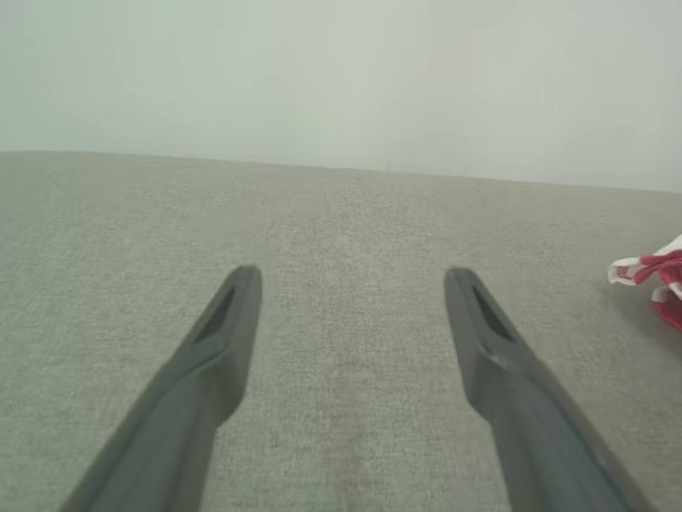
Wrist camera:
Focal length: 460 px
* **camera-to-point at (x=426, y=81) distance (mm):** 569
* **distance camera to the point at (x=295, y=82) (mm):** 559
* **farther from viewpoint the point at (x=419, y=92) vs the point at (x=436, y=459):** point at (x=419, y=92)
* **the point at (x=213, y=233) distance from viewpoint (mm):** 296
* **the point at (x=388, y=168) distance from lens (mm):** 626
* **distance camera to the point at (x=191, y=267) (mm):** 266
